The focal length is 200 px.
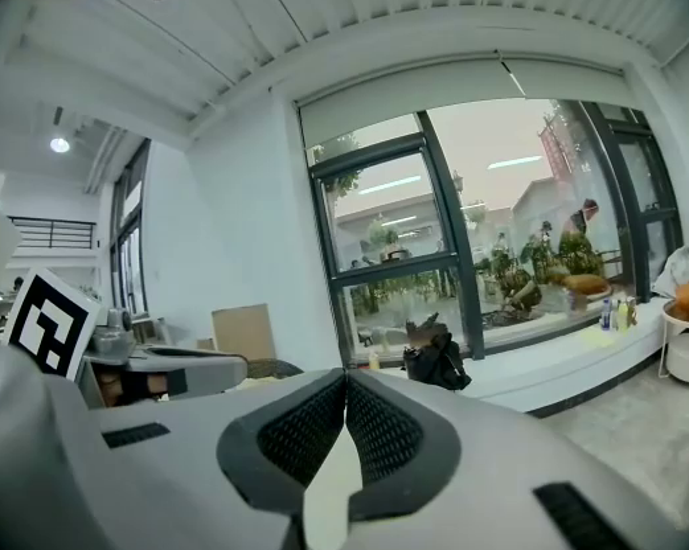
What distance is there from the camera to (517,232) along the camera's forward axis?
1.05 meters

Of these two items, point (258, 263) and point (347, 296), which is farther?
point (347, 296)

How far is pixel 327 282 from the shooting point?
1383mm

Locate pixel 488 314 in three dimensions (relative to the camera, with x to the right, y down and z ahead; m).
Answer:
(0.951, 0.262, 1.138)

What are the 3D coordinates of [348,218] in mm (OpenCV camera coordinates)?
(28, -402, 1392)

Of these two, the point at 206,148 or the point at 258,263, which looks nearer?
the point at 258,263

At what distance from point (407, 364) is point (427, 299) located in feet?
1.52

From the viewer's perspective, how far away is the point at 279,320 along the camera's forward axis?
4.039 feet

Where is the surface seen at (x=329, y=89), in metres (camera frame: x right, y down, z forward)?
(-0.121, -1.485, 1.243)

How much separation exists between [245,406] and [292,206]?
1.22 metres

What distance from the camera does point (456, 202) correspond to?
1.09 m

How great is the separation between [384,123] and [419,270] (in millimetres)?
1115

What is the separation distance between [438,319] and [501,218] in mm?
799

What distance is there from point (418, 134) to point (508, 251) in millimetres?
995

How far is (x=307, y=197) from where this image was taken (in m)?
1.32

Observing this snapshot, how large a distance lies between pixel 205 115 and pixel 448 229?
2283mm

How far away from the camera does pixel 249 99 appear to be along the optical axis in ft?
4.13

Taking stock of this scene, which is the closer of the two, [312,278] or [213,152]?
[312,278]

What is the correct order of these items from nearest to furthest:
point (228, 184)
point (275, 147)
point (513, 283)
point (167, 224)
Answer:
point (513, 283)
point (275, 147)
point (228, 184)
point (167, 224)

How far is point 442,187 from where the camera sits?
1.11 m

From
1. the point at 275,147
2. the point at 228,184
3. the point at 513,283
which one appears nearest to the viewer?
the point at 513,283

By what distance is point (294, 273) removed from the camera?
1178 millimetres

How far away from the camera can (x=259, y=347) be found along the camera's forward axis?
1.28 m
